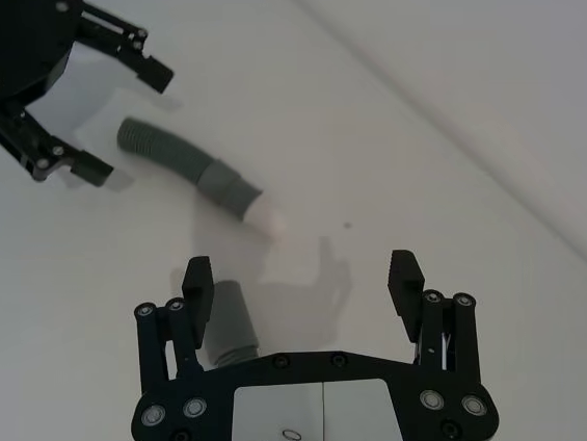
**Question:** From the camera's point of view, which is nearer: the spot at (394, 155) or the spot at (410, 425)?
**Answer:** The spot at (410, 425) is closer.

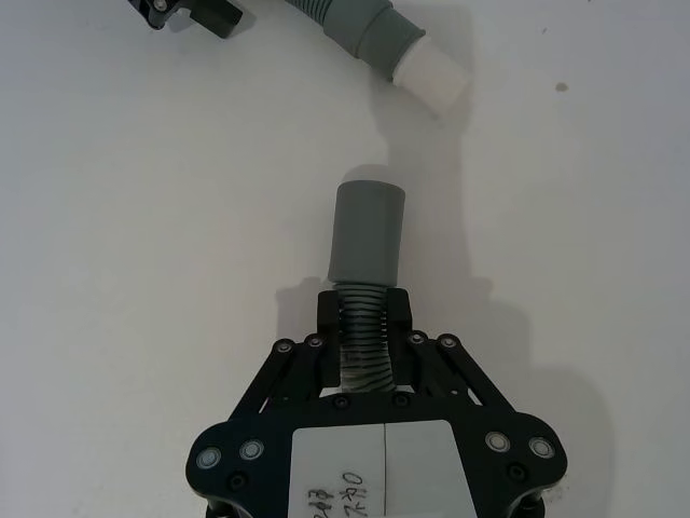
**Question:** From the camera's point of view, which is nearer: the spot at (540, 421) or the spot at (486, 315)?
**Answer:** The spot at (540, 421) is closer.

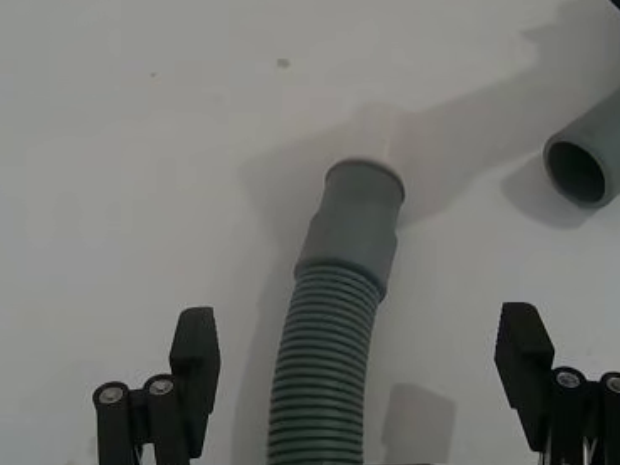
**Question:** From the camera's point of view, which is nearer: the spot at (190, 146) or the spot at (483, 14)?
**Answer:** The spot at (190, 146) is closer.

